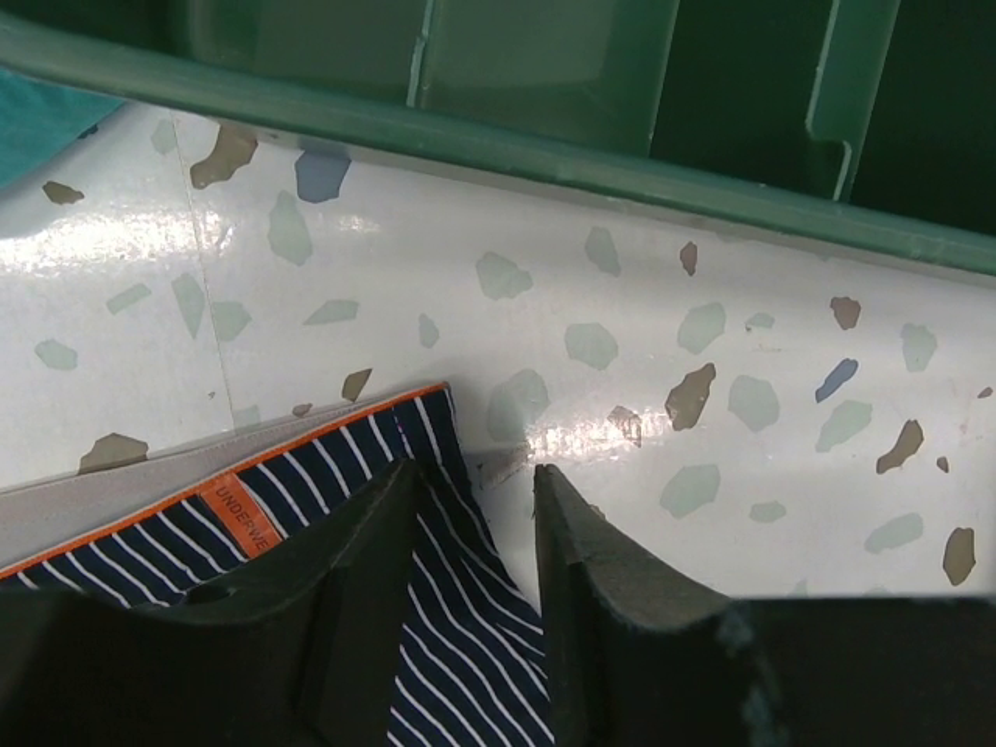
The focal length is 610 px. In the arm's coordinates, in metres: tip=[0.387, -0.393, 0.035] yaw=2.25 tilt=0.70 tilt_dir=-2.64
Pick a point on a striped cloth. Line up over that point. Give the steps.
Striped cloth: at (472, 677)
Spot straight below the gripper: (468, 462)
Gap right in the image ≈ 0.000 m
Gap up in the image ≈ -0.065 m
Image right, in the arm's axes = (cos(yaw), sin(yaw)) = (cos(2.25), sin(2.25)) = (-0.628, 0.778)
Image up, in the arm's axes = (-sin(yaw), cos(yaw)) = (-0.778, -0.628)
Move = gap right × image right + gap up × image up = 0.000 × (-0.628, 0.778) + (-0.065) × (-0.778, -0.628) = (0.051, 0.041) m
New position = tip + move = (0.387, -0.393) + (0.051, 0.041) = (0.438, -0.352) m
Distance to move = √(0.051² + 0.041²) = 0.065 m
Lined up already (within 0.02 m)? 0.065 ≥ 0.02, so no
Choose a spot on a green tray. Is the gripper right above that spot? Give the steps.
Green tray: at (831, 120)
Spot straight below the gripper: (468, 462)
Gap right in the image ≈ 0.098 m
Gap up in the image ≈ 0.092 m
Image right, in the arm's axes = (cos(yaw), sin(yaw)) = (cos(2.25), sin(2.25)) = (-0.628, 0.778)
Image up, in the arm's axes = (-sin(yaw), cos(yaw)) = (-0.778, -0.628)
Move = gap right × image right + gap up × image up = 0.098 × (-0.628, 0.778) + 0.092 × (-0.778, -0.628) = (-0.133, 0.018) m
New position = tip + move = (0.387, -0.393) + (-0.133, 0.018) = (0.254, -0.375) m
Distance to move = √((-0.133)² + 0.018²) = 0.134 m
Lined up (within 0.02 m)? 0.134 ≥ 0.02, so no
